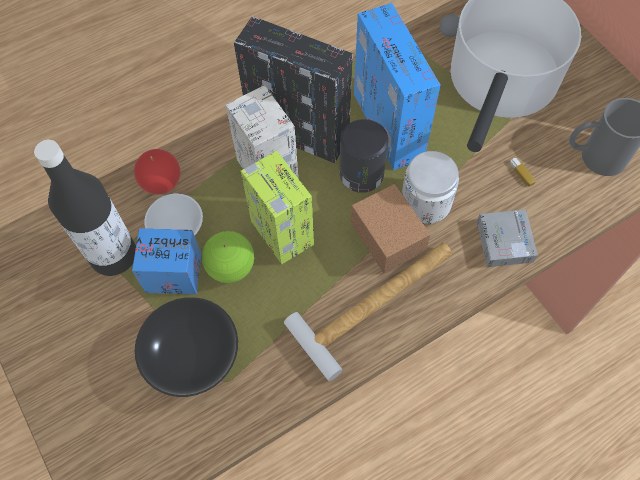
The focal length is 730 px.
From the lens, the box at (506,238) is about 113.2cm away.
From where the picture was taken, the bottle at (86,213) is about 97.2cm away.
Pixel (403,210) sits 111.6cm from the camera.
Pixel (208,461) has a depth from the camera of 101.7cm.
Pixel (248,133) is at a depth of 106.7cm.
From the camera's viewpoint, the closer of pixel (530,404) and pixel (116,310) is pixel (116,310).
